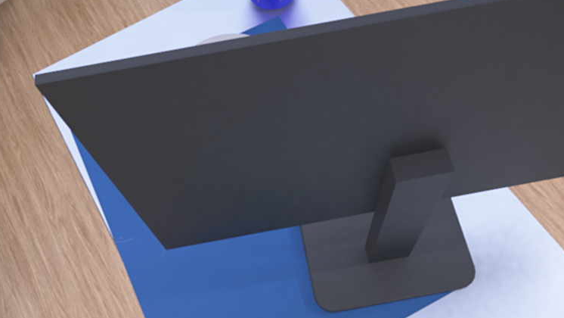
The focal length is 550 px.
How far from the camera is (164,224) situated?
568 mm

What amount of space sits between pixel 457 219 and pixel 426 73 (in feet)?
1.377

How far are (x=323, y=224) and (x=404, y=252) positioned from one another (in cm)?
11.8

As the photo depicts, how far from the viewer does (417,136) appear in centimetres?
49.2

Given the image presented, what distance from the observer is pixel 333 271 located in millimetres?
746

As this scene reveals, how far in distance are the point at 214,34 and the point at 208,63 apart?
63.0 centimetres

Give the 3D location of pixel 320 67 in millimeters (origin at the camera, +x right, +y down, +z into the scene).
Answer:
(26, -62, 374)

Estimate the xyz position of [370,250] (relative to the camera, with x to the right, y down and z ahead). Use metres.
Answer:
(0.116, 0.121, 0.723)

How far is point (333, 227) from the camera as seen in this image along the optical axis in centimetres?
77.4

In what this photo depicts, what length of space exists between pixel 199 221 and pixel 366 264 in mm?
275

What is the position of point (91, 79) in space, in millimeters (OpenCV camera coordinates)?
(-118, -50, 340)

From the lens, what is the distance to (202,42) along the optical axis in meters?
0.928

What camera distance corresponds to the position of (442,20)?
0.352 metres

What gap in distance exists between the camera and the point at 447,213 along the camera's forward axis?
77.5cm

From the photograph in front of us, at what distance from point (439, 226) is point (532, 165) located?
19.3cm

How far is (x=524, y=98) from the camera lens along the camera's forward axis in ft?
1.523

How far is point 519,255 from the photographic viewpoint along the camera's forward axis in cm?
75.6

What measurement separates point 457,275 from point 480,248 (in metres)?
0.058
